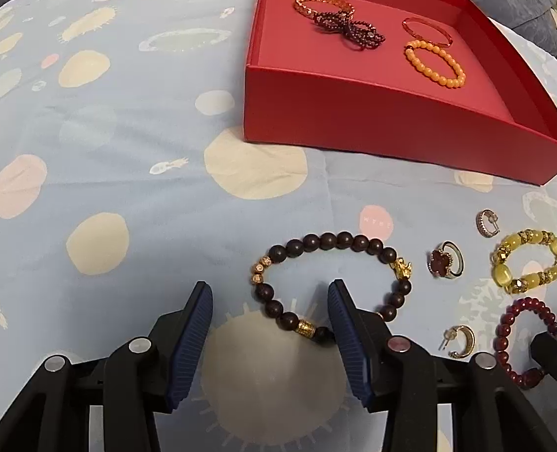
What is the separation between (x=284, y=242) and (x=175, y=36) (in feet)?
0.623

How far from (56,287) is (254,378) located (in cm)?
10.2

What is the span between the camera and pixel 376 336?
3.39 inches

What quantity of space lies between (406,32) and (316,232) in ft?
0.809

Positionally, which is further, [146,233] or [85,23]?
[85,23]

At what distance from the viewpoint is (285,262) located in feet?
0.443

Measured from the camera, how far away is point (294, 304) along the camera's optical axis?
0.128 m

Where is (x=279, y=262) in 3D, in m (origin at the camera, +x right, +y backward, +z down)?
(0.000, -0.133, 0.016)

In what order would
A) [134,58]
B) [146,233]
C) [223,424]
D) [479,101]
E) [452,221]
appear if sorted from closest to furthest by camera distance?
[223,424] < [146,233] < [452,221] < [134,58] < [479,101]

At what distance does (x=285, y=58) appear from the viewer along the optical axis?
0.193 meters

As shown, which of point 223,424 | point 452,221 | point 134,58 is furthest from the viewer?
point 134,58

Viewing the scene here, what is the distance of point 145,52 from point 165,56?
0.020 metres

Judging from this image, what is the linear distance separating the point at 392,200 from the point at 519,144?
0.097 m

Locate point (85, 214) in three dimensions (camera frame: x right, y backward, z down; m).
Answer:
(-0.098, -0.132, -0.005)

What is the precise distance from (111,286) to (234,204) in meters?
0.070

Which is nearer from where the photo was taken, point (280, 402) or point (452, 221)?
point (280, 402)

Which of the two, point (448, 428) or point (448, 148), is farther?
point (448, 148)

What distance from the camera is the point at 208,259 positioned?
5.16 inches

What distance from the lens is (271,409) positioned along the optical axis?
108mm

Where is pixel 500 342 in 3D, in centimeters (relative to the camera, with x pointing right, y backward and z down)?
(12.1, -12.4, 6.5)

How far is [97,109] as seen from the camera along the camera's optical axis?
0.160 meters

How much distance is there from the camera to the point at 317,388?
11.3 cm

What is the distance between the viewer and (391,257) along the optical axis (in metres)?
0.137
